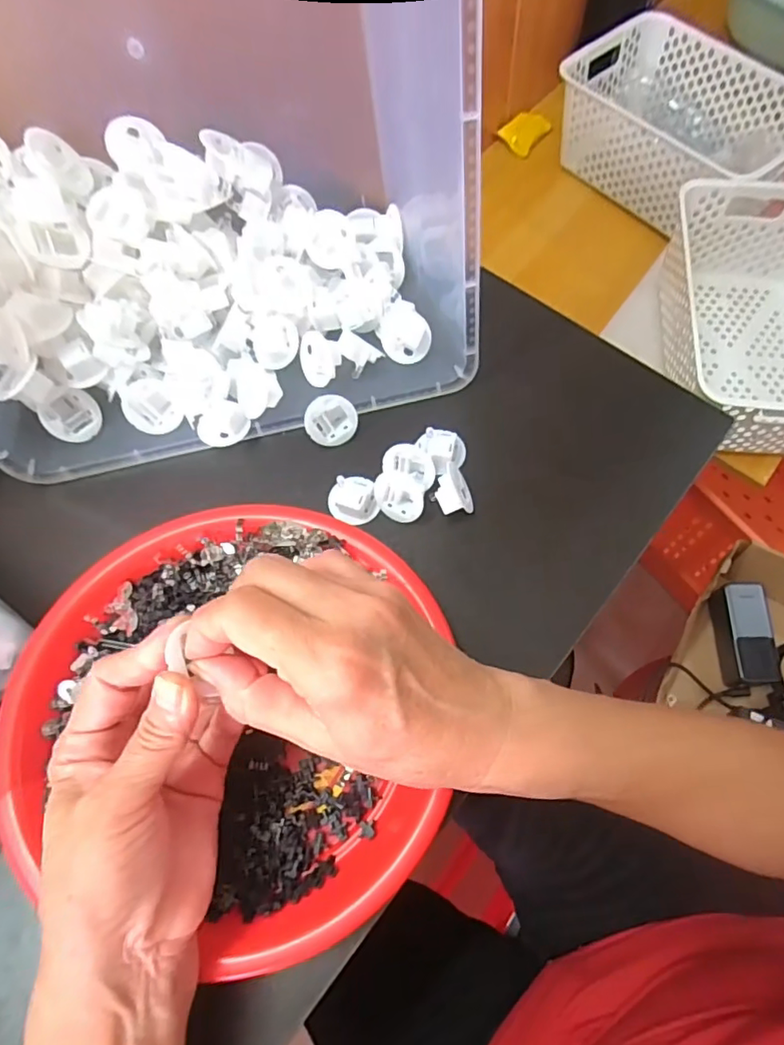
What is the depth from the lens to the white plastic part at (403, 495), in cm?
33.5
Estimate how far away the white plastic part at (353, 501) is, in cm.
33.8
